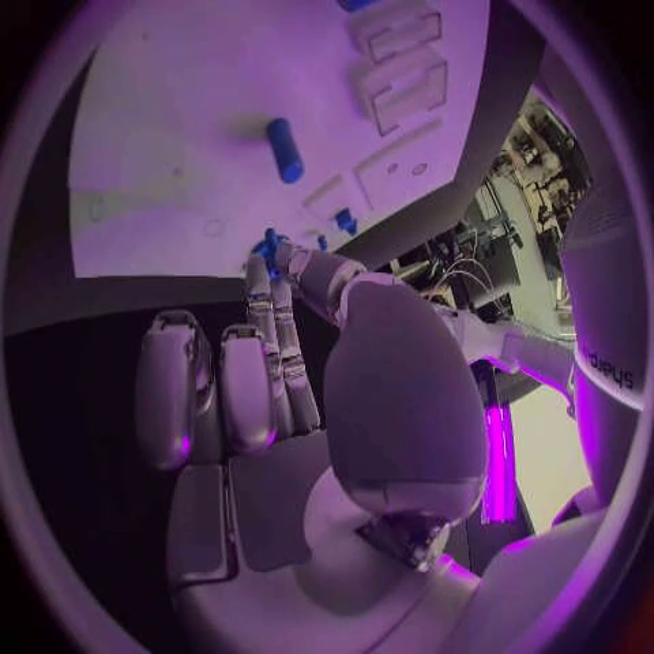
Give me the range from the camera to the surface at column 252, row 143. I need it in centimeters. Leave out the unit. 10.4
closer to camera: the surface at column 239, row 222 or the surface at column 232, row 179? surface at column 232, row 179
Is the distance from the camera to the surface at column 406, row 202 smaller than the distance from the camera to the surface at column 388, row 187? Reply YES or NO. NO
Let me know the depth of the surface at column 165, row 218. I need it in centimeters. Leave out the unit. 11.6
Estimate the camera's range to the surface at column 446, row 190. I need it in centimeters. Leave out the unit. 27.2
